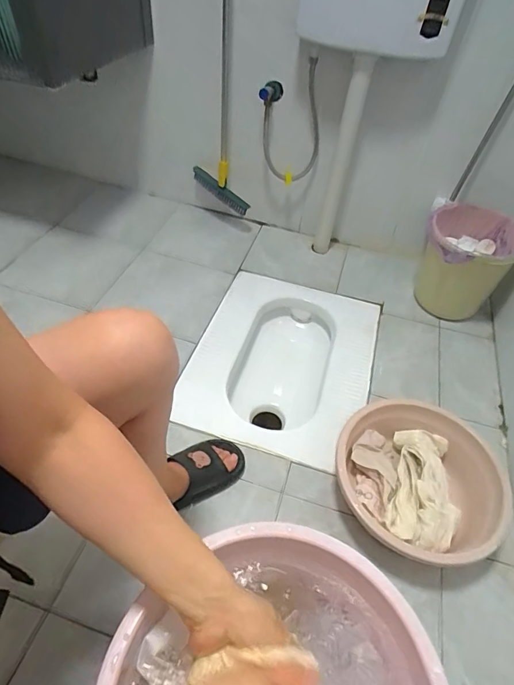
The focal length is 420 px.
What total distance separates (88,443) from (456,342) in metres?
1.058

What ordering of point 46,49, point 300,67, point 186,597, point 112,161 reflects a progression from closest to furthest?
point 186,597 → point 46,49 → point 300,67 → point 112,161

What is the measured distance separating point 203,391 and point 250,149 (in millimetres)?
785

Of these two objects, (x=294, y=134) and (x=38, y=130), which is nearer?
(x=294, y=134)

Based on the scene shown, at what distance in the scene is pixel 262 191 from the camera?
1.348 meters

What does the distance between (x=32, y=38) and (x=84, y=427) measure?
0.853 m

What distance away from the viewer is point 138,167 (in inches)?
57.07

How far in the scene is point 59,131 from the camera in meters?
1.404

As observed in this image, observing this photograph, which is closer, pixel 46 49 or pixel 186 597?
pixel 186 597

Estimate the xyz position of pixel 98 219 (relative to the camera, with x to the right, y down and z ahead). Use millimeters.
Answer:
(-523, -407, 1377)

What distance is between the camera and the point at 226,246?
134.2cm

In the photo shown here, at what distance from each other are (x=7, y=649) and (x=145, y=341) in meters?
0.541

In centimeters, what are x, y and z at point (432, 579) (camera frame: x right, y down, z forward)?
(30.3, 40.9, 71.8)

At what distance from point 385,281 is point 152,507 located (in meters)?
1.122

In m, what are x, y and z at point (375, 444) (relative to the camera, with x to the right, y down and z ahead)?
(0.240, 0.207, 0.845)

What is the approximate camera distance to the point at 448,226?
1209mm

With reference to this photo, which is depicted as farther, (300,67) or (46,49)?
(300,67)

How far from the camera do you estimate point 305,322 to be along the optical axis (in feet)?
4.117

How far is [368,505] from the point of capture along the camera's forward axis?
755 mm

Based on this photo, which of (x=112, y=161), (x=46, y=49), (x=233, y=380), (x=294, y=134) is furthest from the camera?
(x=112, y=161)

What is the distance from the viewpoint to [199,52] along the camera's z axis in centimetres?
108.1

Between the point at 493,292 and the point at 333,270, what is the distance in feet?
1.470

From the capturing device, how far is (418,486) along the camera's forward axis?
2.541ft
